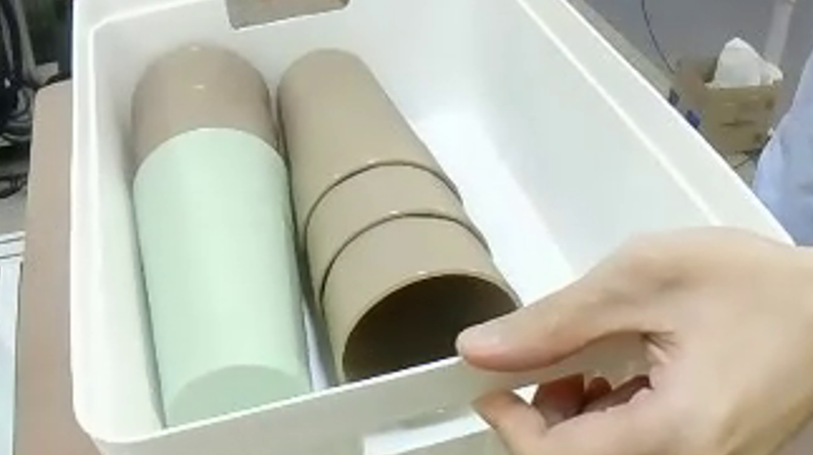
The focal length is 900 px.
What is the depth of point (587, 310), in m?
0.27
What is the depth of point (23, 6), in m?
2.42
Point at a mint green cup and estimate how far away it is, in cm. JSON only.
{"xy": [210, 192], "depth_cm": 43.7}
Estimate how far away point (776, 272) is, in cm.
25.7
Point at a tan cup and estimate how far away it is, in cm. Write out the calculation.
Location: (195, 86)
Edge pixels: (133, 111), (267, 94)
Apparent span = √((267 − 133)² + (111 − 94)²) = 135 px
Real span ≈ 8.2 cm
Distance = focal length × real span ÷ apparent span = 900 × 8.2 ÷ 135 = 54.7 cm
